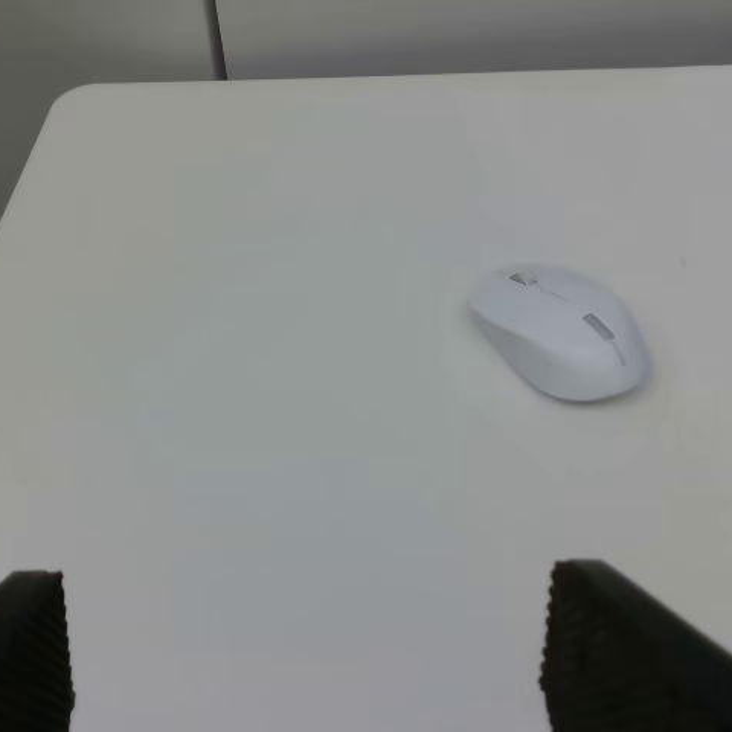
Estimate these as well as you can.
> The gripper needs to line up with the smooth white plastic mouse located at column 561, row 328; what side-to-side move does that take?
Right 13.5cm.
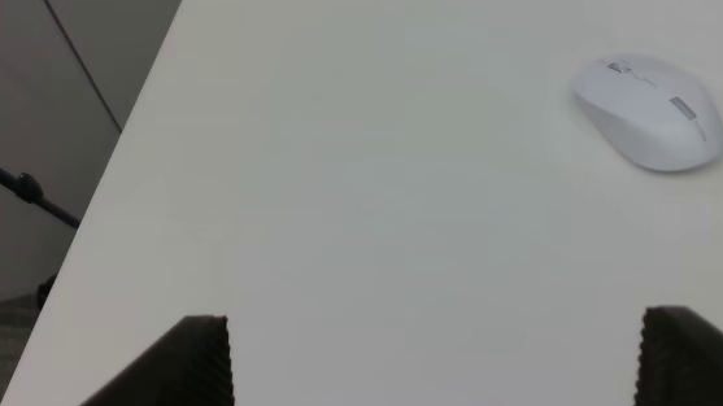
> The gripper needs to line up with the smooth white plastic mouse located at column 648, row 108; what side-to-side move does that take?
Right 13.3cm.
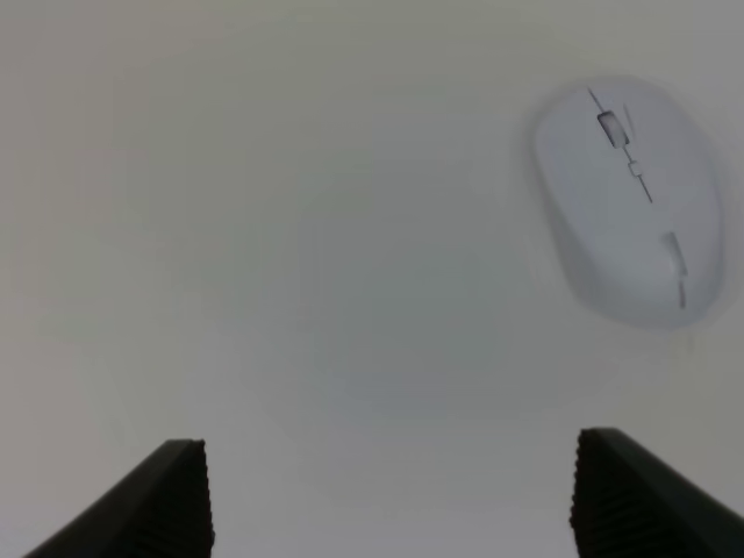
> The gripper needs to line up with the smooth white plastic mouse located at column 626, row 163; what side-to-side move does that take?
Right 9.3cm.
